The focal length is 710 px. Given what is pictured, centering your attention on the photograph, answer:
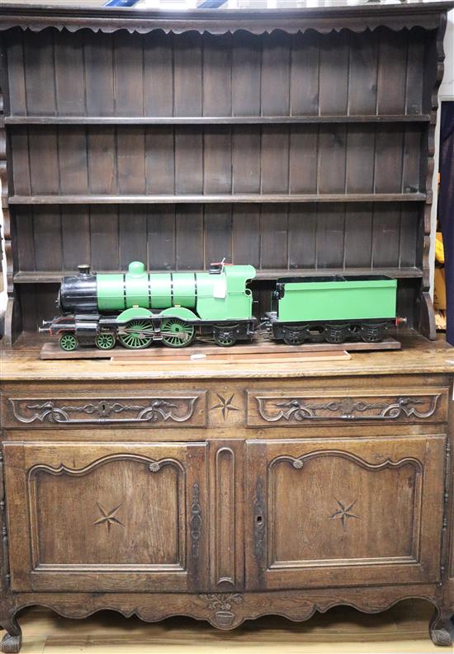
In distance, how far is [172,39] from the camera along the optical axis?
9.13ft

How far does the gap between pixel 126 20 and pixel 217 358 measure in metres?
1.27

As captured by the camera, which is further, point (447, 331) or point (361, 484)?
point (447, 331)

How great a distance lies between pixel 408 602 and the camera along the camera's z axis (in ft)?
9.25

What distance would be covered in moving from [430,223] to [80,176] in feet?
4.62

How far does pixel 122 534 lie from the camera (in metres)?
2.46

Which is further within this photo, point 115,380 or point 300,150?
point 300,150

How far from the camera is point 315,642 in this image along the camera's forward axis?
2.58 m

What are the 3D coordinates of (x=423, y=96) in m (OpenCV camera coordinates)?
(0.78, -0.92, 2.83)

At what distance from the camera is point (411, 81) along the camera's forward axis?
2836 mm

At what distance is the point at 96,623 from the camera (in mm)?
2672

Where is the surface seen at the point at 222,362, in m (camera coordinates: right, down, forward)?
(-0.02, 0.12, 2.43)

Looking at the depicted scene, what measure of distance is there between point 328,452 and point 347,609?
758 mm

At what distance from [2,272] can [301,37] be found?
1.58m

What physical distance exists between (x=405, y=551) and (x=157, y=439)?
962 millimetres

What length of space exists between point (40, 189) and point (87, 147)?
10.0 inches

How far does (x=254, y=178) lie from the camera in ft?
9.52

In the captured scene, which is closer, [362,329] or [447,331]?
[362,329]

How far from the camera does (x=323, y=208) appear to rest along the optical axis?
2.95 metres

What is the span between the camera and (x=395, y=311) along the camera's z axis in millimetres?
2854

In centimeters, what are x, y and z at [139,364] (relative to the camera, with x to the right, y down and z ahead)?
(-30, 13, 243)
